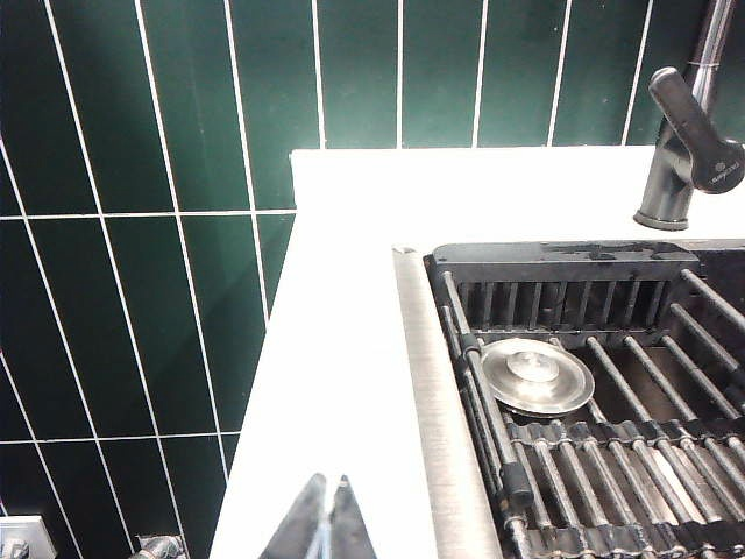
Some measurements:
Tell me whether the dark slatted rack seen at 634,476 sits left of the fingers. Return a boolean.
False

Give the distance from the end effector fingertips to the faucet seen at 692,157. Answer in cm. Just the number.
42.3

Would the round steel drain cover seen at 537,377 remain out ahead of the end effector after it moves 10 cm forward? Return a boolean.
True

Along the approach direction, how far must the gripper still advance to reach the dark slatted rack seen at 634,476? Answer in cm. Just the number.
15.8

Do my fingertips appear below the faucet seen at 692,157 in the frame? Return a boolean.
True

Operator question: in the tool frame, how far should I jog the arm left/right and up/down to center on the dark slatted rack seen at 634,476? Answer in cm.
15.9 to the right, 17.8 down

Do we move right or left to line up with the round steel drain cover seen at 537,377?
right

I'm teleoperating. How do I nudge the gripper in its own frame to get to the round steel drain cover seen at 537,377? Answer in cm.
11.7 to the right, 16.3 down, 23.2 forward

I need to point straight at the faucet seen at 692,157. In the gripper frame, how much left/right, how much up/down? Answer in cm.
24.5 to the right, 3.6 down

